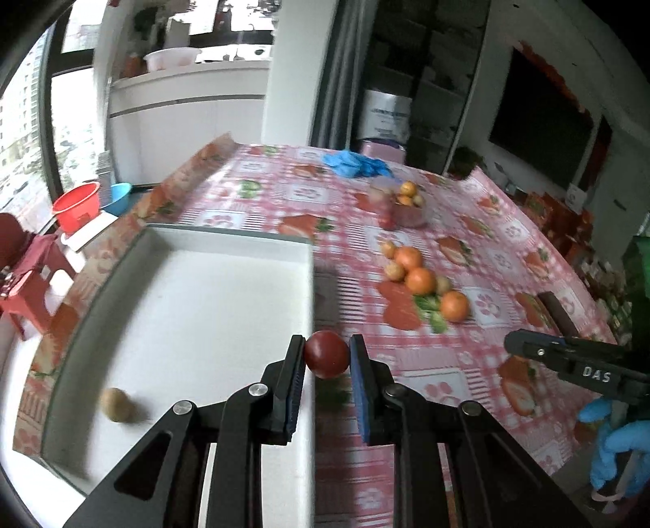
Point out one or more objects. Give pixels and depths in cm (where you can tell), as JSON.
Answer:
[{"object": "dark red tomato", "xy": [326, 353], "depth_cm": 10.9}, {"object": "small brown fruit", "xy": [116, 404]}, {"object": "red bucket", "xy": [79, 204]}, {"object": "blue glove", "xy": [358, 164], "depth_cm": 54.4}, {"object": "white tray", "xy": [228, 239], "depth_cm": 27.0}]

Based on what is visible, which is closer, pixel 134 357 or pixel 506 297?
pixel 134 357

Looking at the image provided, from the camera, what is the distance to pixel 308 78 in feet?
3.222

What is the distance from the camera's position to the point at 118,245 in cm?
23.1

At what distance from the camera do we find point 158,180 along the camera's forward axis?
1.338 metres

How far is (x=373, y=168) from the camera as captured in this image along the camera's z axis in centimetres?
57.3

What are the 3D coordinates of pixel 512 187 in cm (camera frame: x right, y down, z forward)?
(191.4, -93.8, 195.3)

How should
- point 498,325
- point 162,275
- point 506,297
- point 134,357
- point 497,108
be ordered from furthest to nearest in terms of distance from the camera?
point 497,108 > point 506,297 > point 498,325 > point 162,275 > point 134,357

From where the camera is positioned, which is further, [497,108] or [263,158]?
[497,108]

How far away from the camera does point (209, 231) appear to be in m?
0.262

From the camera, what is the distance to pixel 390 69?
1.203 metres

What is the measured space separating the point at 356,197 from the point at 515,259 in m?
0.365

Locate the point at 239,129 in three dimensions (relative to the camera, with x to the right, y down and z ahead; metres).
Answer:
(-0.517, -0.867, 1.212)

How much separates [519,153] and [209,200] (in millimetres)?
2735

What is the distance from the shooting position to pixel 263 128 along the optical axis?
1153 millimetres

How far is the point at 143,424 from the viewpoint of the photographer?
128mm

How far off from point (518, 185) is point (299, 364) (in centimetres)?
299.9

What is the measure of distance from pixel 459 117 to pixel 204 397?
2.151 meters
